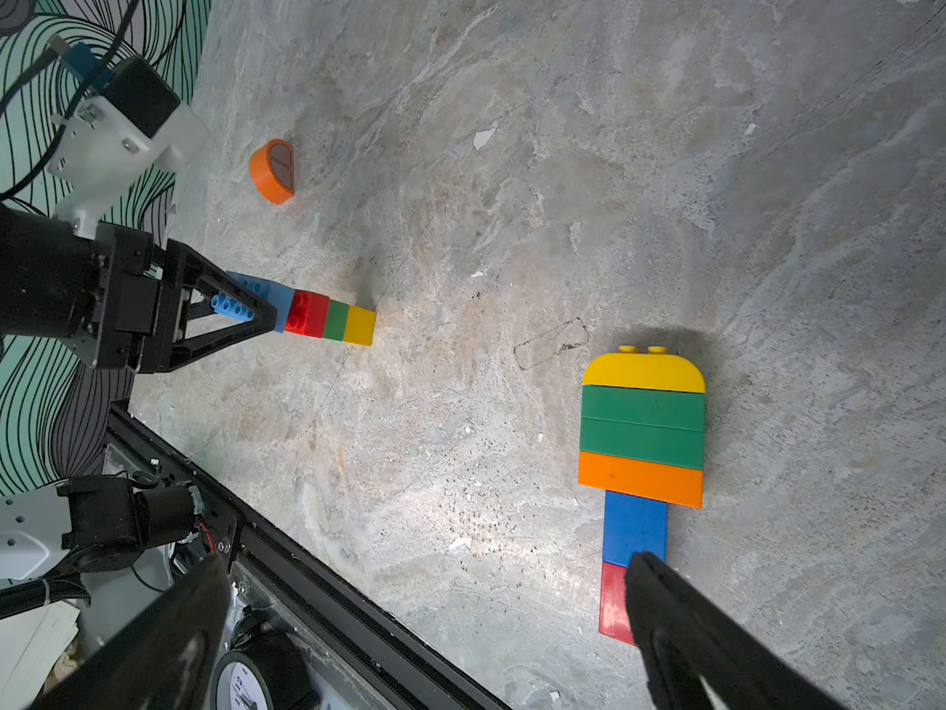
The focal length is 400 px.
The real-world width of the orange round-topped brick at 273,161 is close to five centimetres.
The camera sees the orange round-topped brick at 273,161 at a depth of forty-six centimetres.
